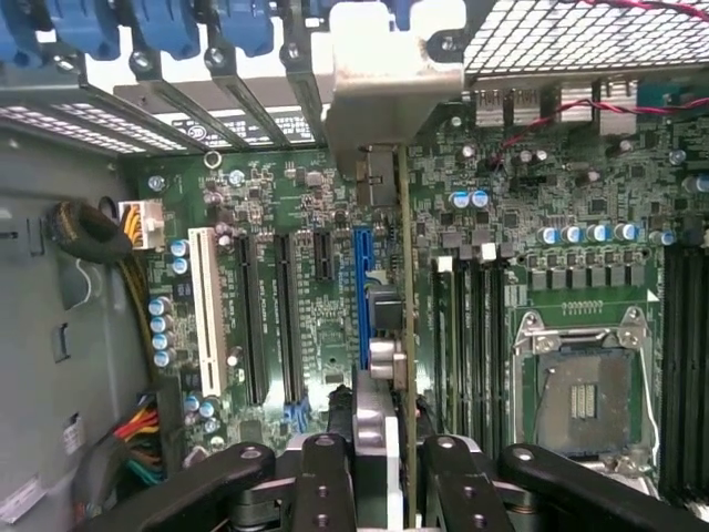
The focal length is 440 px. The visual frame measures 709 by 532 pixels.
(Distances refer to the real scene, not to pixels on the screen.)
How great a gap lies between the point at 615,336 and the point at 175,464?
0.789 feet

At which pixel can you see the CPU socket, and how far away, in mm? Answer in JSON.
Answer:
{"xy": [582, 395], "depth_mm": 235}

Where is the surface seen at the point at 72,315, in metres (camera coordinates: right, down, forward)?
(-0.118, 0.019, 0.181)

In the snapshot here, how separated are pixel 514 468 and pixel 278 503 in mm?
52

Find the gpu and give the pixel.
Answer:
[391,100]

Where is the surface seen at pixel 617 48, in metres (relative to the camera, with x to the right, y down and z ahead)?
(0.099, -0.084, 0.162)

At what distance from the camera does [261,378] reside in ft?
0.763

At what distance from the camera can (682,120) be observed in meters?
0.222

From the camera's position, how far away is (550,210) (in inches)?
8.92

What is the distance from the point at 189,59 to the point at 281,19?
1.06 inches

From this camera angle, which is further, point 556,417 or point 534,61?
point 556,417

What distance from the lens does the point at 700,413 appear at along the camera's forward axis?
235mm

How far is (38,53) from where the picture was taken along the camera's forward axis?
0.111 metres

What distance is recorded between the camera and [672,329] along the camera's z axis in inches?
8.98

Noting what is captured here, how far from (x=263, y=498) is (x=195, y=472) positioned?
1.5cm

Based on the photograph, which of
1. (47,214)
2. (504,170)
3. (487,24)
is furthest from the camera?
(504,170)

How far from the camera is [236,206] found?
226mm

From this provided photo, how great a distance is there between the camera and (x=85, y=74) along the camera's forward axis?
117mm

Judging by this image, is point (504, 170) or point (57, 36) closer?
point (57, 36)
